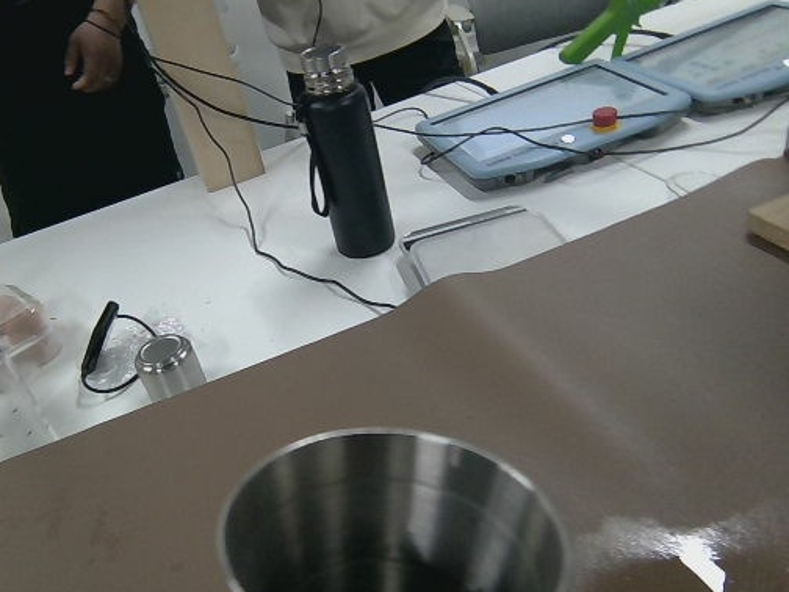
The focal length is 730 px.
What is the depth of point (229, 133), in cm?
105.3
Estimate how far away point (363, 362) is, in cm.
51.5
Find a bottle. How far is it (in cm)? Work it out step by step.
Location: (335, 118)
Edge pixels: (320, 45), (363, 257)
Span in the image = √((363 - 320)² + (257 - 45)²) = 216 px
Real span ≈ 23.1 cm
Distance from the camera = focal length · real span / span in the image = 730 · 23.1 / 216 = 78.1 cm
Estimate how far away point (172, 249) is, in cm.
97.4
